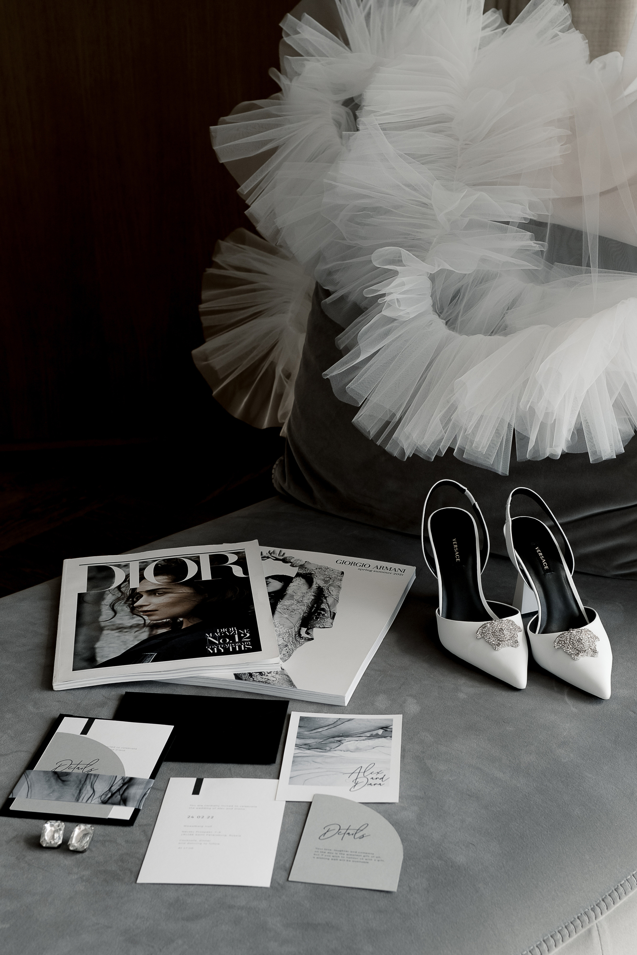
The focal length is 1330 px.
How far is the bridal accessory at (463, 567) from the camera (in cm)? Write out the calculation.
Endpoints: (445, 479), (492, 675)
Physical size ≈ 21.9 cm
Size in pixels = sqrt((492 - 445)^2 + (675 - 479)^2) = 202 px
Distance = focal length * physical size / size in pixels = 1330 * 21.9 / 202 = 144.2 cm
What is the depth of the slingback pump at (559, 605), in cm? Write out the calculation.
Endpoints: (525, 488), (582, 689)
Physical size ≈ 22.4 cm
Size in pixels = sqrt((582 - 525)^2 + (689 - 488)^2) = 209 px
Distance = focal length * physical size / size in pixels = 1330 * 22.4 / 209 = 142.5 cm
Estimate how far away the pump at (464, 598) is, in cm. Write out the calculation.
Endpoints: (447, 479), (493, 675)
Physical size ≈ 22.0 cm
Size in pixels = sqrt((493 - 447)^2 + (675 - 479)^2) = 201 px
Distance = focal length * physical size / size in pixels = 1330 * 22.0 / 201 = 145.6 cm
